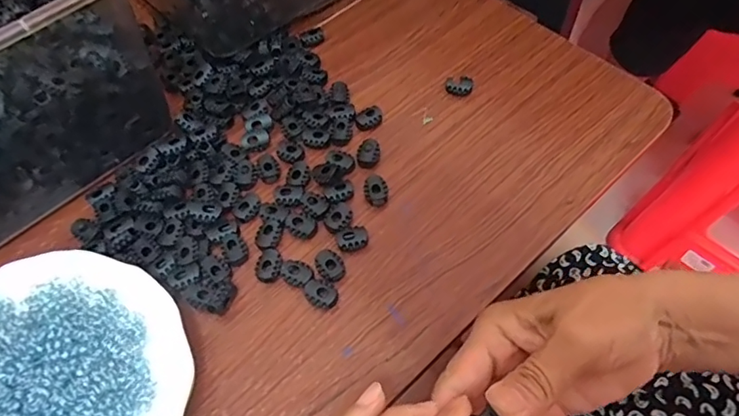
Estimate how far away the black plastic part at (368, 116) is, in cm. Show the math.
Edges: (354, 118), (383, 118)
True size ≈ 2.3 cm
Apparent size = 383 − 354 = 29 px
Focal length ≈ 510 px
Depth = focal length × true size ÷ apparent size = 510 × 2.3 ÷ 29 = 40.4 cm
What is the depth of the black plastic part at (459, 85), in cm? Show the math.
Edges: (444, 86), (474, 86)
True size ≈ 2.5 cm
Apparent size = 474 − 444 = 30 px
Depth = focal length × true size ÷ apparent size = 510 × 2.5 ÷ 30 = 42.5 cm
